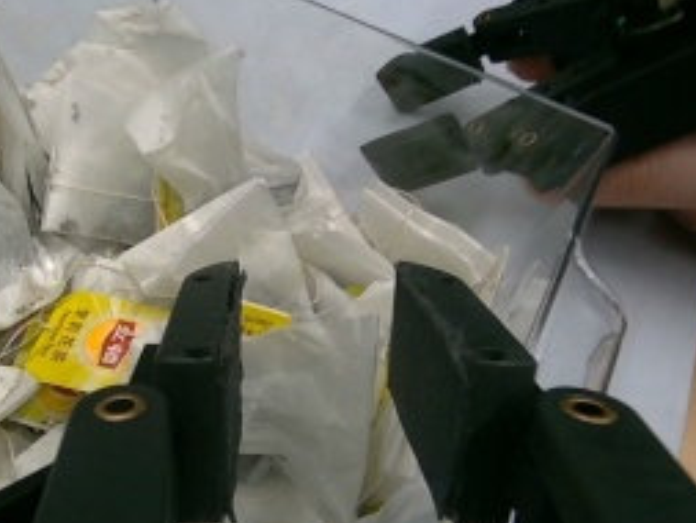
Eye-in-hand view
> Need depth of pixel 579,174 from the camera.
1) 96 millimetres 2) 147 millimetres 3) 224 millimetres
2
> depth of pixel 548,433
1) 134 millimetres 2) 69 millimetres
2
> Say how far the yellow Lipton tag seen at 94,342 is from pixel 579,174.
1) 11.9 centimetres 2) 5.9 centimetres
1
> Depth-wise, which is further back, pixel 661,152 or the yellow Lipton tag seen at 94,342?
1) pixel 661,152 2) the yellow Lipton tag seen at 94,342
1
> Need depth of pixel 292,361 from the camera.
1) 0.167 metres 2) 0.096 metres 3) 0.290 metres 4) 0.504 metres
2
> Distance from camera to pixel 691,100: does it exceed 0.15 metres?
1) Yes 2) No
1
